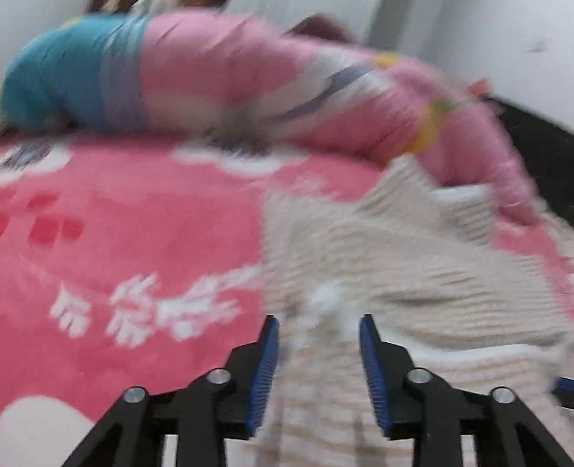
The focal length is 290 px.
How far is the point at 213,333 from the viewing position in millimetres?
186

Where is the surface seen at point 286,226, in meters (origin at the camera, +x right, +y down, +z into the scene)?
(0.000, -0.006, 0.265)

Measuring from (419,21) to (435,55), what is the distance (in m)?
0.474

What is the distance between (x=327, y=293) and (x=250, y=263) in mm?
83

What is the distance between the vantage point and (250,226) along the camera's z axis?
30.2cm

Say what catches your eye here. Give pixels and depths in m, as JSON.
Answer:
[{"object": "garment", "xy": [411, 254], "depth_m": 0.265}]

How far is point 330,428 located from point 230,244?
0.188 metres

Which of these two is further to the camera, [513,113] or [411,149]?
[513,113]

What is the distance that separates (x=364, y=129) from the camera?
56.0 cm

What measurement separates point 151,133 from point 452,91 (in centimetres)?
66.5

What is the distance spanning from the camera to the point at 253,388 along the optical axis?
73mm

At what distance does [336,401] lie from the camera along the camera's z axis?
14.2cm

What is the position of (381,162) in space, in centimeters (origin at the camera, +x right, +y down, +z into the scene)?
(21.0, -16.2, 61.0)

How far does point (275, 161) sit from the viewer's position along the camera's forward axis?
1.657 feet

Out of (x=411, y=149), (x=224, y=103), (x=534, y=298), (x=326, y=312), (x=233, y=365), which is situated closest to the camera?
(x=233, y=365)

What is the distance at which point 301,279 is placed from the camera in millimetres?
214

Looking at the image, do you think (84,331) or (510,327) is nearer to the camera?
(84,331)

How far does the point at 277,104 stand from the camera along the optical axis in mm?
507
